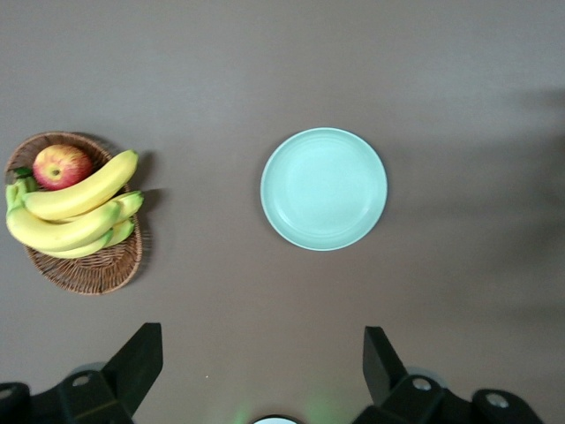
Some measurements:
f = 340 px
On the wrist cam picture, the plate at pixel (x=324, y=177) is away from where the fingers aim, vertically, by 9.0 cm up.
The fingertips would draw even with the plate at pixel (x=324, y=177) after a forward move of 40.4 cm.
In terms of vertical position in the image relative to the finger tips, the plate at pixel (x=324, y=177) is further up.
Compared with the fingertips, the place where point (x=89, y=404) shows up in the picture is lower.
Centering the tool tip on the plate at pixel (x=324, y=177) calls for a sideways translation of 7.3 cm to the right.
